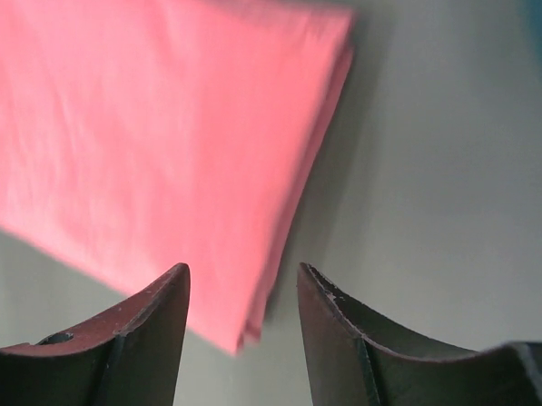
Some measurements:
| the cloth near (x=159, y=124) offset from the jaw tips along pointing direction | 12.5 cm |
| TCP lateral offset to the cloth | 5.7 cm left |
